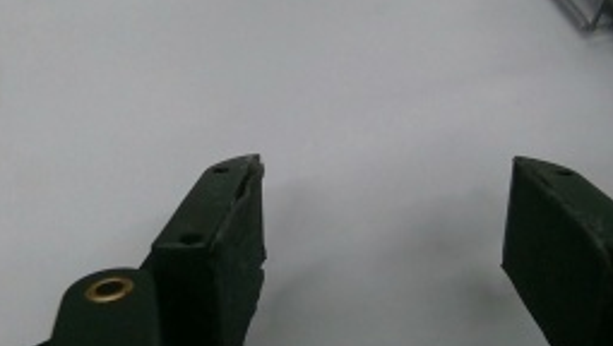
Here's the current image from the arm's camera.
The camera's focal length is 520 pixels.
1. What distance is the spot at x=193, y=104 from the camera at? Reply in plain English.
The spot at x=193, y=104 is at a depth of 0.151m.
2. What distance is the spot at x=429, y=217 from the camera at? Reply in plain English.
The spot at x=429, y=217 is at a depth of 0.124m.
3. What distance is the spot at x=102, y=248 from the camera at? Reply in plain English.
The spot at x=102, y=248 is at a depth of 0.130m.
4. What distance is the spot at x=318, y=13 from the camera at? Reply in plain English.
The spot at x=318, y=13 is at a depth of 0.166m.
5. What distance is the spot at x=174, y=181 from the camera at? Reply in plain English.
The spot at x=174, y=181 is at a depth of 0.138m.
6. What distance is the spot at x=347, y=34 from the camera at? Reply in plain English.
The spot at x=347, y=34 is at a depth of 0.159m.
